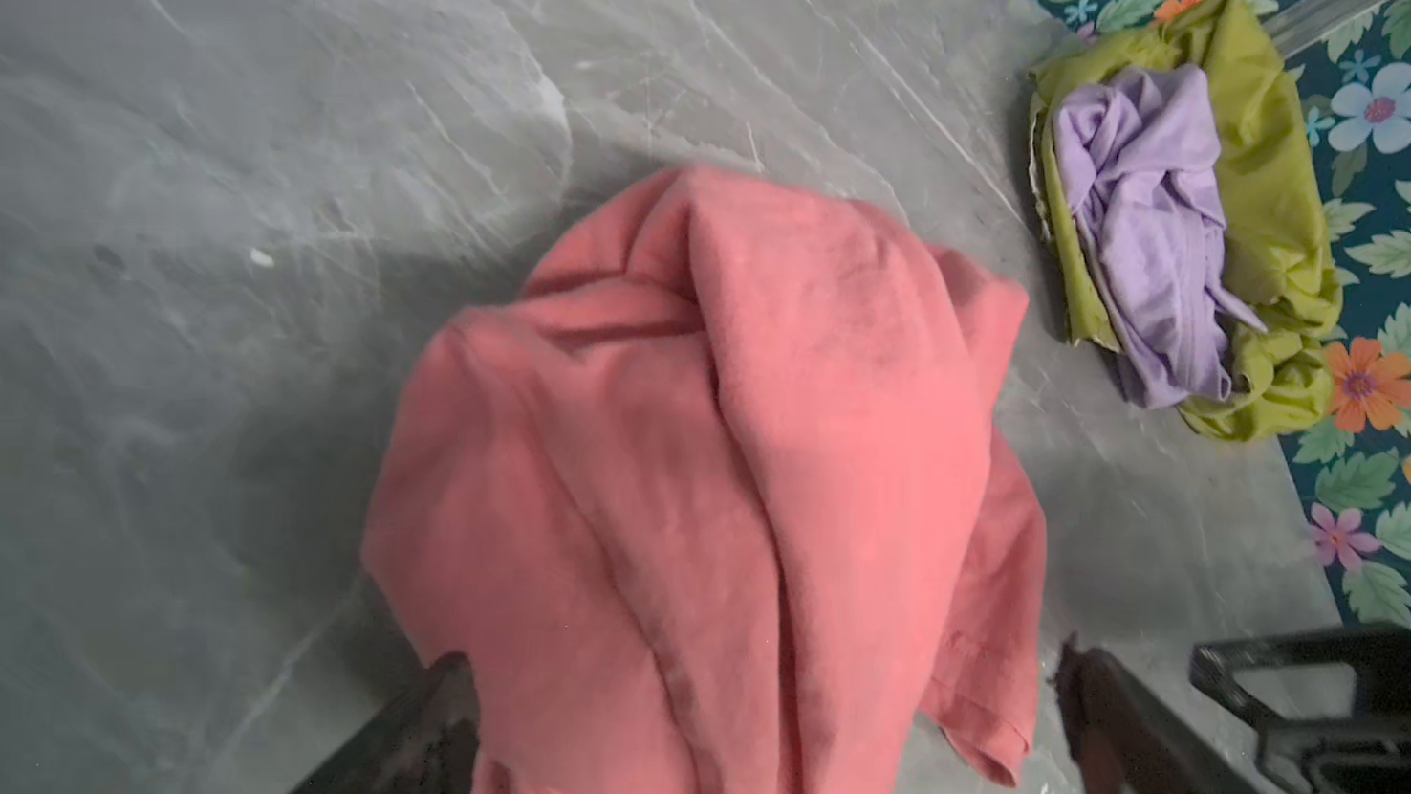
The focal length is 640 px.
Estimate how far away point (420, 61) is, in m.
0.23
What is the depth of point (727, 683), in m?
0.14
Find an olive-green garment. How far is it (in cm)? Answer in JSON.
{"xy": [1280, 270], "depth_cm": 46.1}
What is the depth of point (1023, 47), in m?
0.57
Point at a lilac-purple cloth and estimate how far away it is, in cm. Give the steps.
Position in the image: (1134, 130)
Endpoints: (1120, 72), (1194, 393)
Span in the image = √((1194 − 1120)² + (393 − 72)²) = 329 px
Real span ≈ 22.3 cm
Distance from the camera = focal length × real span / span in the image = 640 × 22.3 / 329 = 43.4 cm
